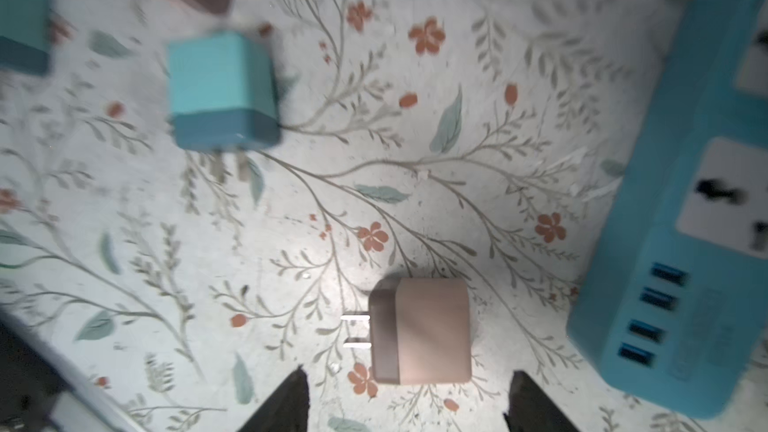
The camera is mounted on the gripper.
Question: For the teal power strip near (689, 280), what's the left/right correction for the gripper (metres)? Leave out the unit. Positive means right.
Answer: 0.106

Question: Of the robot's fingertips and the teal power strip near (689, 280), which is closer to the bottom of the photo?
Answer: The robot's fingertips.

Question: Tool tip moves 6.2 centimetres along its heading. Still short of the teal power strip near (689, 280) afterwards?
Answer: No.

